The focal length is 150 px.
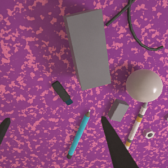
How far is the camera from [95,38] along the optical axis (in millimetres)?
196

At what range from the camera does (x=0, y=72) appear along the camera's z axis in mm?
240

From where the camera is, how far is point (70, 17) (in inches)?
7.02

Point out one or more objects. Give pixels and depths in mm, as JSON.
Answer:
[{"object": "ball", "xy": [144, 85], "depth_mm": 248}, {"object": "block", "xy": [88, 48], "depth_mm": 200}, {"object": "USB stick", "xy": [62, 92], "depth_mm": 272}, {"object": "pen", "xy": [78, 135], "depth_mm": 320}]

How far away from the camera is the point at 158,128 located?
374 millimetres

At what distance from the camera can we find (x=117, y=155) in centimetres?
9.4

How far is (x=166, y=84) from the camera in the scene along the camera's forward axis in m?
0.322

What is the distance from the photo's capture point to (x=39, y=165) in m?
0.351
